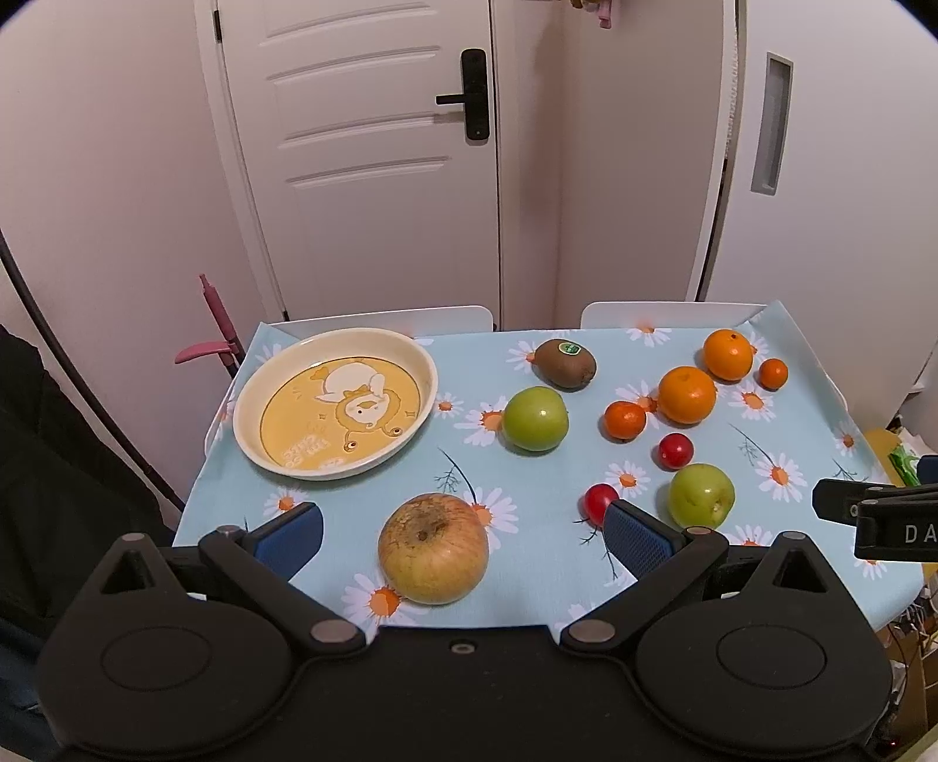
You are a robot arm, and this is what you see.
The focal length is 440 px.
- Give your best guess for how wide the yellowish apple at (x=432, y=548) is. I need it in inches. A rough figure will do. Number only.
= 3
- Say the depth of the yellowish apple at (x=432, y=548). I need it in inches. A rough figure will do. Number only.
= 10
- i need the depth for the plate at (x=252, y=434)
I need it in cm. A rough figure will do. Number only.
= 39
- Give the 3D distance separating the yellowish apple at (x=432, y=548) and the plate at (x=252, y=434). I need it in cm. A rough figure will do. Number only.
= 23
